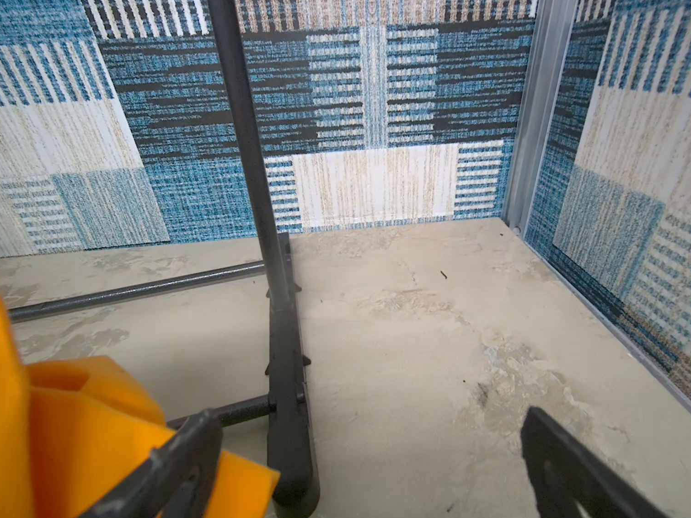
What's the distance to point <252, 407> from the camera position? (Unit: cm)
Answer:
22.7 centimeters.
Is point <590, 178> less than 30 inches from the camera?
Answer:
Yes.
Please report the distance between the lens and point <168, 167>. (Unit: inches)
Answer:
18.5 inches.
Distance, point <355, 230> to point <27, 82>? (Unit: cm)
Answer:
45.0 centimeters.
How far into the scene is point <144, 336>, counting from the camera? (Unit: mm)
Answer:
329 millimeters.
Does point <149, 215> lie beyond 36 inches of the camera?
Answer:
No.
